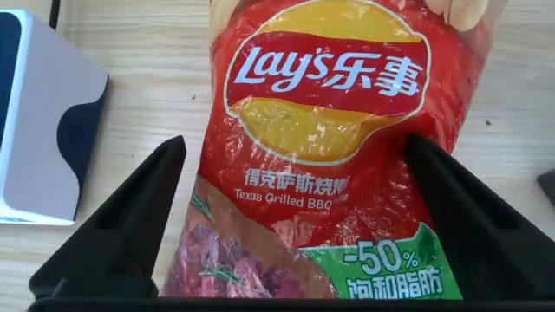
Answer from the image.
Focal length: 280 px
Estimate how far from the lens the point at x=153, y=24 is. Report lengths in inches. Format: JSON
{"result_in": 8.7}

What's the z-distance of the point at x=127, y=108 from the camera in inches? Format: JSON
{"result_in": 8.2}

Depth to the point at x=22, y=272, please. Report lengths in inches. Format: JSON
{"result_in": 7.1}

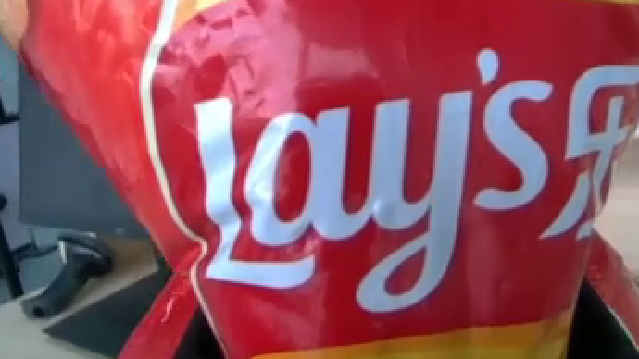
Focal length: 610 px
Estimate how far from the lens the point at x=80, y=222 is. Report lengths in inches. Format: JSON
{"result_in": 25.6}

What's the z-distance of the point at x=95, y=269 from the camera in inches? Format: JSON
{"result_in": 31.0}

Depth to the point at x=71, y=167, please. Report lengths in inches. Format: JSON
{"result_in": 26.5}

